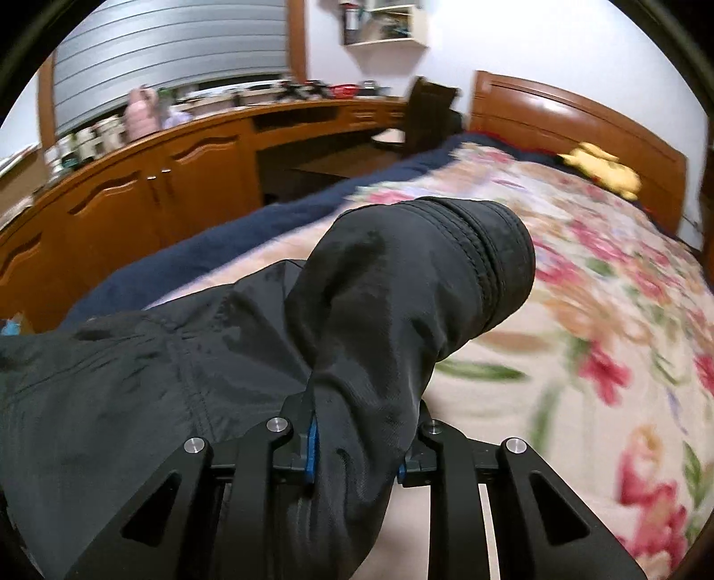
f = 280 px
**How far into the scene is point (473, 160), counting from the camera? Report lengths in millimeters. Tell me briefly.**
Relative to the camera, point (473, 160) sits at a depth of 1110 mm.

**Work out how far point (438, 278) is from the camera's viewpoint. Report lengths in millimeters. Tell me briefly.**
From the lens, point (438, 278) is about 99 mm away.

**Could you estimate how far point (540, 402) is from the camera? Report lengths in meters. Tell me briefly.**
Looking through the camera, point (540, 402) is about 0.247 m away.

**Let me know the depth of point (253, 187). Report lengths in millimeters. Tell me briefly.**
In camera coordinates, point (253, 187) has a depth of 1092 mm.

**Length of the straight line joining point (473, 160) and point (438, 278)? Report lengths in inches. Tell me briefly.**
As the crow flies, point (473, 160) to point (438, 278) is 51.5 in.

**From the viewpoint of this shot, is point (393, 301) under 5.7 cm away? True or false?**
False.

